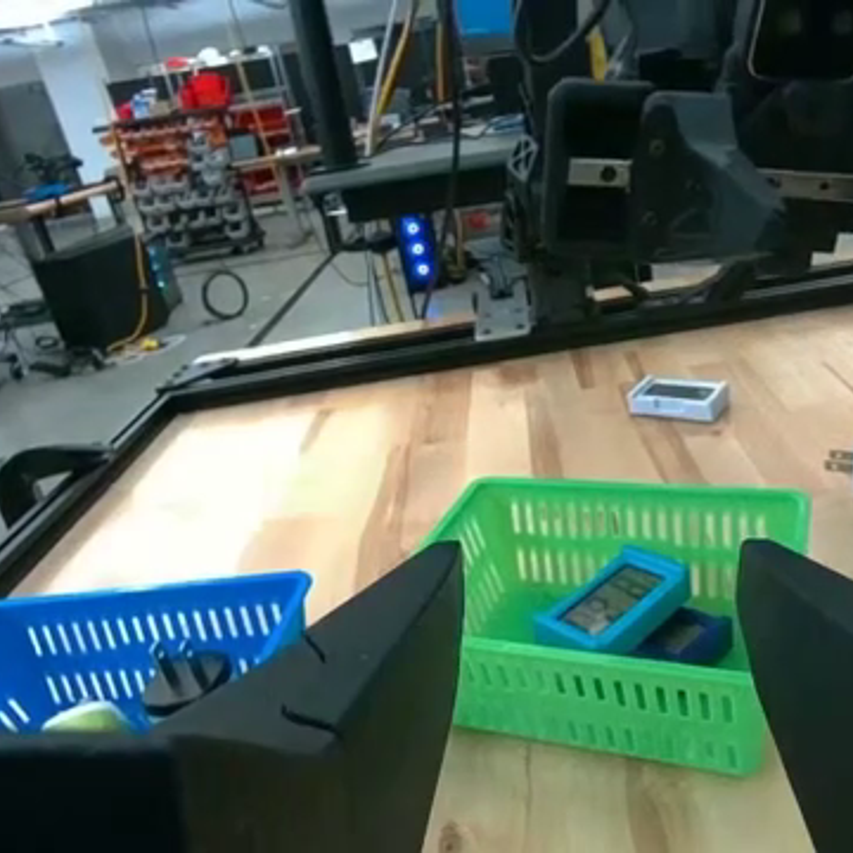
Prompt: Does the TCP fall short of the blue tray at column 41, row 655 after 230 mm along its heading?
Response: no

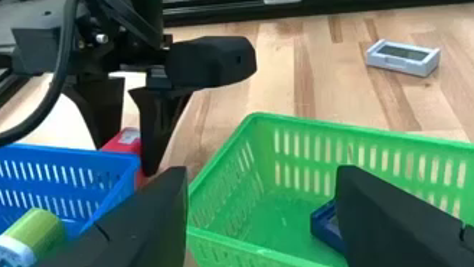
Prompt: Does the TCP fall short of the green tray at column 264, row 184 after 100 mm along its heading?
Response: yes

